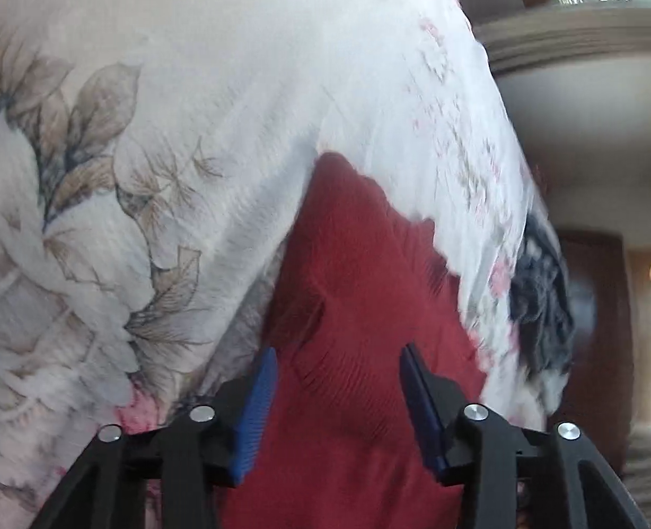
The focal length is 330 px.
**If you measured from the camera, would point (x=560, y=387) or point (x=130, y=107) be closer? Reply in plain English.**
Closer: point (x=130, y=107)

